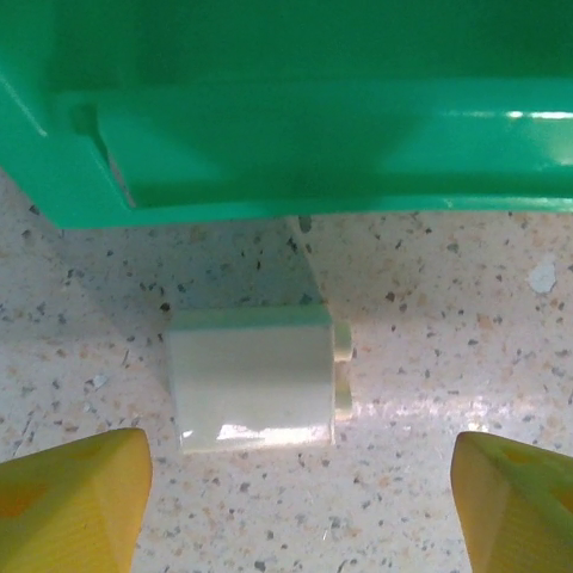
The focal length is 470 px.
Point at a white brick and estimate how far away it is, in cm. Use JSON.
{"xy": [254, 382], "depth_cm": 10.8}
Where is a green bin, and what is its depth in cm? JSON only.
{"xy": [330, 119], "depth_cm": 6.5}
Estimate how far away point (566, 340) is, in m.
0.125
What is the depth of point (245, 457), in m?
0.130
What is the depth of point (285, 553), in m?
0.139
